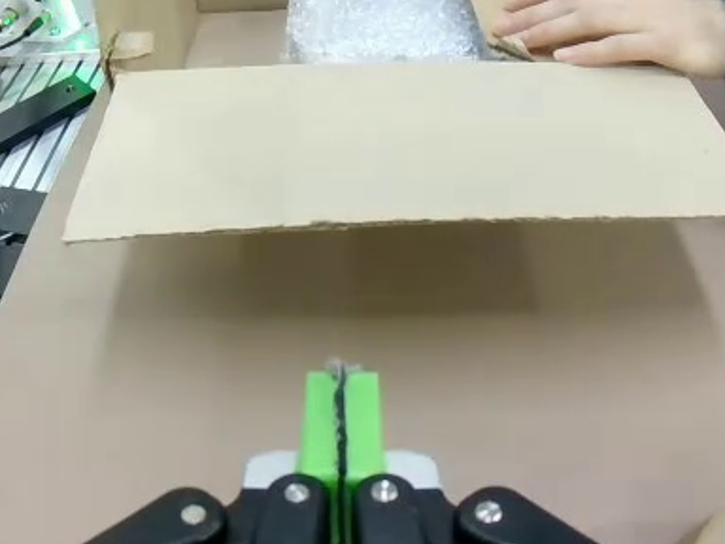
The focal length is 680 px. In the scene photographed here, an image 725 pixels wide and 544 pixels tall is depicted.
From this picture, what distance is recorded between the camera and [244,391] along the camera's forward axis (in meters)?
0.34

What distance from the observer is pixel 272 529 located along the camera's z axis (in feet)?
0.32

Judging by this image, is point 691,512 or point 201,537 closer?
point 201,537

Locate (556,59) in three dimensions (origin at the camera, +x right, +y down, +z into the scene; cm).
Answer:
(11.5, -12.2, 36.9)

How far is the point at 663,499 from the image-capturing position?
0.983 feet

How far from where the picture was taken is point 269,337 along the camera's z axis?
0.36m

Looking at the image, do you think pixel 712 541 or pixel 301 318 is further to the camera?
pixel 301 318

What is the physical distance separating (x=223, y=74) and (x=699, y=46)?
27.9 centimetres

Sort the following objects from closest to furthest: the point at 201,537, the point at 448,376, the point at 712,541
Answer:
the point at 201,537, the point at 712,541, the point at 448,376

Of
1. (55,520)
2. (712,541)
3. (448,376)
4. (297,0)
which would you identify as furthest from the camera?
(297,0)

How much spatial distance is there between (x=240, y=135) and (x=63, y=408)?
172 mm

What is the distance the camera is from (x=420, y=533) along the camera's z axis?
0.320ft

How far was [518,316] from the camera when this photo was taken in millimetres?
375

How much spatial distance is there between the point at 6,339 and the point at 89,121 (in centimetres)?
20.8

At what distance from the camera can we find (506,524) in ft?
0.32

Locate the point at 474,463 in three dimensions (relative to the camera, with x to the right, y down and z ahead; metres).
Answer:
(0.055, 0.093, 0.316)

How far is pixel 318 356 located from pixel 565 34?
0.23 meters

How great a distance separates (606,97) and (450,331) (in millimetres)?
154

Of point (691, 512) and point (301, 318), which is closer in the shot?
point (691, 512)

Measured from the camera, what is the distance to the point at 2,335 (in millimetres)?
356

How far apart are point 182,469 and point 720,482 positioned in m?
0.27

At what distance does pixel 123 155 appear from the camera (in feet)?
1.00

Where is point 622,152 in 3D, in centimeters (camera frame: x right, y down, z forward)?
(12.9, -5.7, 31.2)
